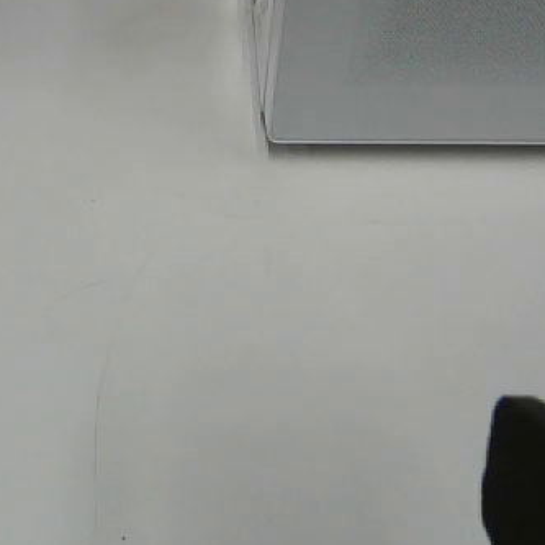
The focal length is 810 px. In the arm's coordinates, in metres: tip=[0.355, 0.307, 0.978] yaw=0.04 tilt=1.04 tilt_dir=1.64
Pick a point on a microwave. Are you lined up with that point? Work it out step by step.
Microwave: at (483, 31)
Going straight down, the gripper lands: below the picture
Error right in the picture ≈ 0.173 m
Error up in the picture ≈ 0.343 m
Picture right, in the arm's axes = (cos(yaw), sin(yaw)) = (cos(0.04), sin(0.04)) = (0.999, 0.040)
Picture up, in the arm's axes = (-sin(yaw), cos(yaw)) = (-0.040, 0.999)
Move = error right × picture right + error up × picture up = 0.173 × (0.999, 0.040) + 0.343 × (-0.040, 0.999) = (0.159, 0.350) m
Goal = tip + move = (0.355, 0.307) + (0.159, 0.350) = (0.514, 0.657) m
Distance to move = √(0.159² + 0.350²) = 0.384 m
Lined up (within 0.02 m)? 0.384 ≥ 0.02, so no
